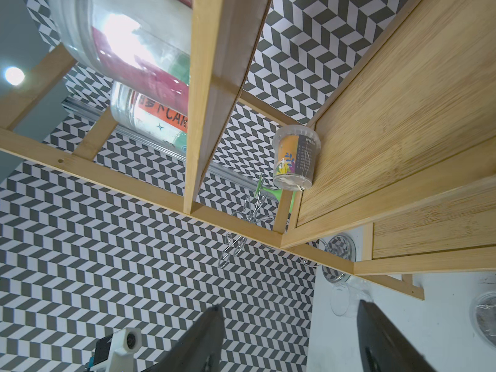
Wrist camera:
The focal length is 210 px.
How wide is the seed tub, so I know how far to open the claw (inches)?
Around 2.1 in
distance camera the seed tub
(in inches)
Around 10.4 in
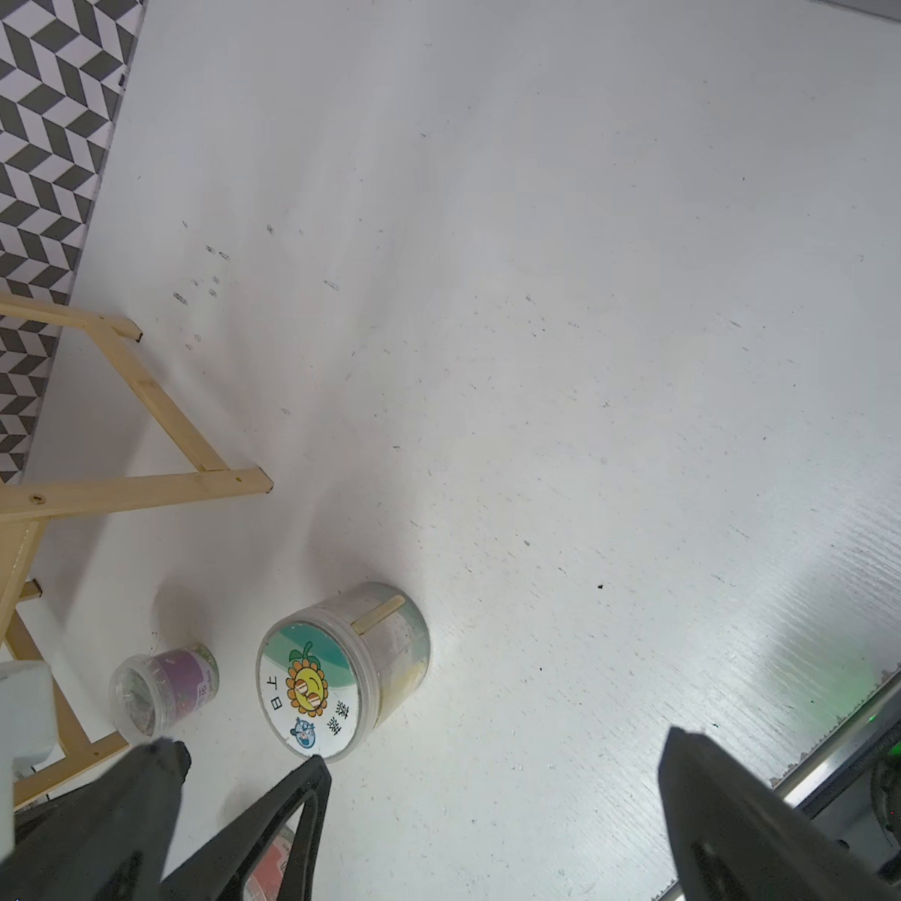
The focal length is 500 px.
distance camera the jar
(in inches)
Around 10.9 in
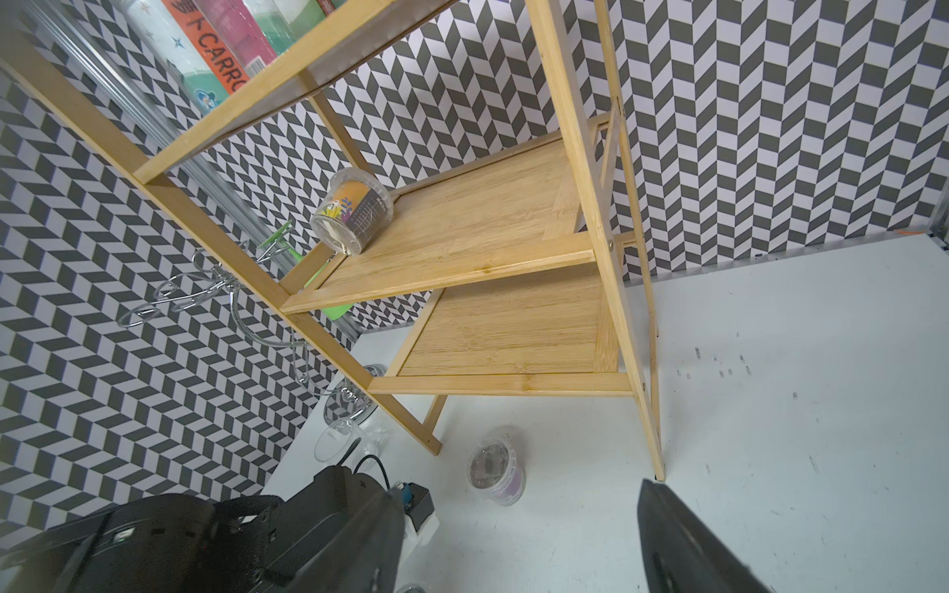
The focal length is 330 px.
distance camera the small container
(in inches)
Around 13.9 in
